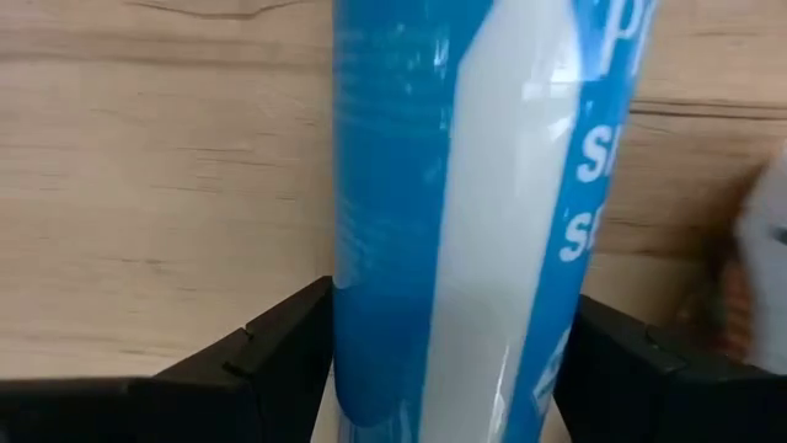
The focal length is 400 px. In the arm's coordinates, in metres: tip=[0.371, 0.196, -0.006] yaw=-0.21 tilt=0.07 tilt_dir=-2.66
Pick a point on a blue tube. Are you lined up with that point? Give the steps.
Blue tube: pixel (455, 185)
Going straight down, the gripper lands at: (440, 293)
Gap right in the image ≈ -0.001 m
Gap up in the image ≈ 0.041 m
Image right, in the arm's axes = (cos(yaw), sin(yaw)) = (cos(-0.21), sin(-0.21)) = (0.978, -0.208)
Image up, in the arm's axes = (-sin(yaw), cos(yaw)) = (0.208, 0.978)
Move = gap right * image right + gap up * image up = -0.001 * (0.978, -0.208) + 0.041 * (0.208, 0.978) = (0.008, 0.040) m
Target = tip + move = (0.371, 0.196) + (0.008, 0.040) = (0.379, 0.236) m
Distance to move = sqrt(0.008^2 + 0.040^2) = 0.041 m
Lined up (within 0.02 m)? 0.041 >= 0.02, so no
